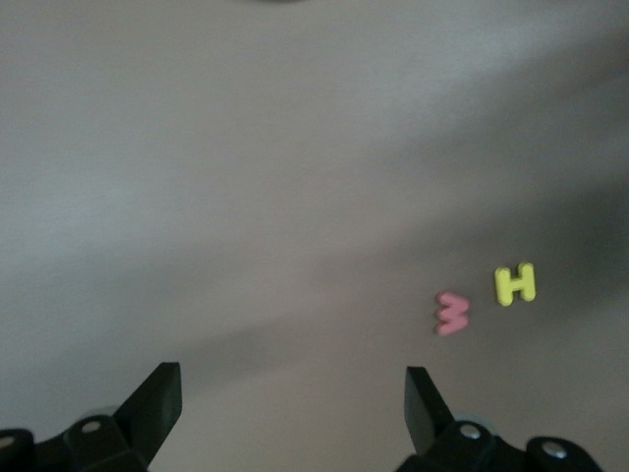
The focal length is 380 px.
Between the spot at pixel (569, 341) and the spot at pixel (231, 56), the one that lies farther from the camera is the spot at pixel (569, 341).
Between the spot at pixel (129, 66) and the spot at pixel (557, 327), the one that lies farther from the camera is the spot at pixel (557, 327).
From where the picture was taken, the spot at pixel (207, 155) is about 297 millimetres away.
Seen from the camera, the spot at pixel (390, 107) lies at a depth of 297 millimetres.
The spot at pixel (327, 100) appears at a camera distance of 294 millimetres.
